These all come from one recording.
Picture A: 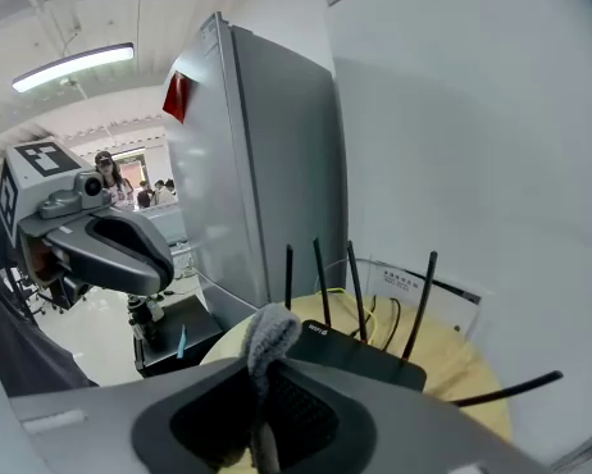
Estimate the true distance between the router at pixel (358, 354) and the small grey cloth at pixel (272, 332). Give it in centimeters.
Around 28 centimeters.
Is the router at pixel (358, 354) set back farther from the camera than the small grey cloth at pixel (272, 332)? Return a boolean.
true
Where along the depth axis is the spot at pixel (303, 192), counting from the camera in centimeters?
Somewhere near 64 centimeters.
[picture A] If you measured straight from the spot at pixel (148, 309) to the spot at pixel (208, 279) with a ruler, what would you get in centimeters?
Close to 30 centimeters.
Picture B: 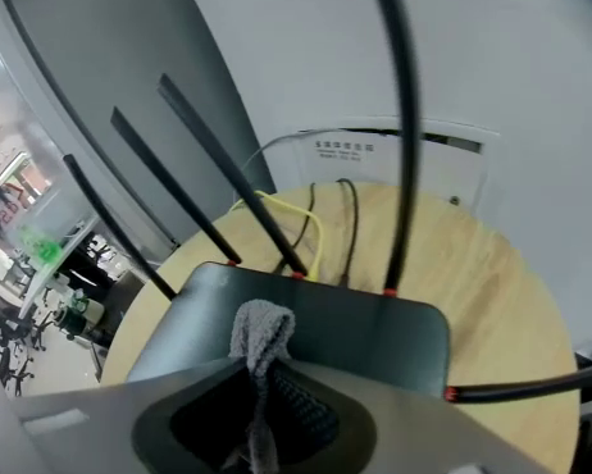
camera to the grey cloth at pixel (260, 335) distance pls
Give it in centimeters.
The camera is 9 centimeters from the grey cloth at pixel (260, 335).
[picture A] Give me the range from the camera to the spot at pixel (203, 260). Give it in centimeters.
77 centimeters or so.
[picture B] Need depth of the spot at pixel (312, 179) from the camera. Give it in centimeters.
Around 41 centimeters.
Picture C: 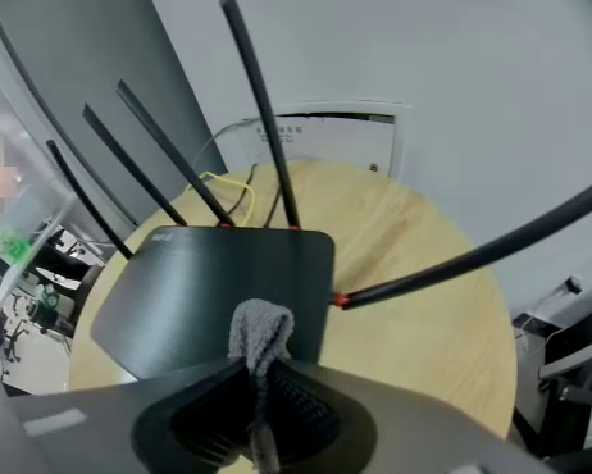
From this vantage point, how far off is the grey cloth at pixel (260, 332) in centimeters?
Estimated at 9 centimeters.
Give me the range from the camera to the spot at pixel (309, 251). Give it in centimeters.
Roughly 17 centimeters from the viewpoint.
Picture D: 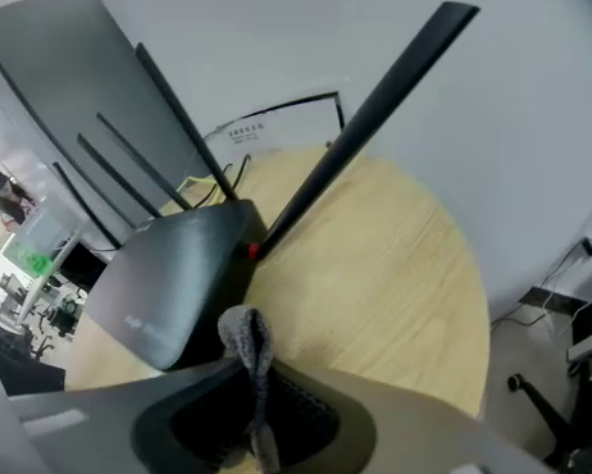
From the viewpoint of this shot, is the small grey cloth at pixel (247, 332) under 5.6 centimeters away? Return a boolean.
false
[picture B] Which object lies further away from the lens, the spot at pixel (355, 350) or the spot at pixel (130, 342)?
It would be the spot at pixel (130, 342).
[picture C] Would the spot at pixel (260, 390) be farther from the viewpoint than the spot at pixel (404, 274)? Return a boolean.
false
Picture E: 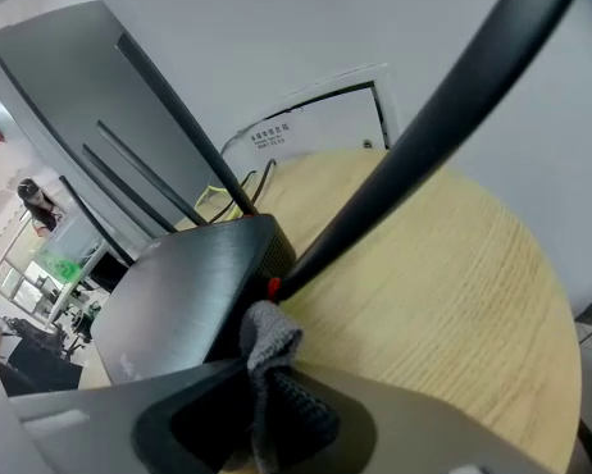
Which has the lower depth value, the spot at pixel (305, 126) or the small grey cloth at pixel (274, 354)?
It's the small grey cloth at pixel (274, 354).
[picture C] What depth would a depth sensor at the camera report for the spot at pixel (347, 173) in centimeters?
I'd say 32 centimeters.
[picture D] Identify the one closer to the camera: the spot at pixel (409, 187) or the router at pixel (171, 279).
That's the router at pixel (171, 279).
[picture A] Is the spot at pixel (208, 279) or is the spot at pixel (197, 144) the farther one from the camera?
The spot at pixel (208, 279), by depth.
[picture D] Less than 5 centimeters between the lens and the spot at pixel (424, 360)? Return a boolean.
false
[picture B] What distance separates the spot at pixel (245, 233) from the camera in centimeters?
Depth: 30 centimeters.
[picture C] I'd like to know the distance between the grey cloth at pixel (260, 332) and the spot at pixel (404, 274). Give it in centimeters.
~16 centimeters
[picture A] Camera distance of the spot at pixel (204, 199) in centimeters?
Maybe 60 centimeters.
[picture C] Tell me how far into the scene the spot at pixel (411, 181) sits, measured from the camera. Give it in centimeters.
Somewhere near 33 centimeters.
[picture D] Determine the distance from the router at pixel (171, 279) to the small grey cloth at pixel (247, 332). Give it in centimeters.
About 10 centimeters apart.
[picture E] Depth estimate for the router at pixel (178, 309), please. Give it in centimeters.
The router at pixel (178, 309) sits about 11 centimeters away.
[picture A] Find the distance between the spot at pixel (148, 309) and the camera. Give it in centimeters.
Looks like 62 centimeters.
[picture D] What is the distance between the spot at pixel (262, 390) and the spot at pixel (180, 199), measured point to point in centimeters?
About 25 centimeters, straight-line.
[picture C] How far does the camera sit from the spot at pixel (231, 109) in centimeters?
37 centimeters from the camera.
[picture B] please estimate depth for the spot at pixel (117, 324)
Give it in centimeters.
Its depth is about 48 centimeters.
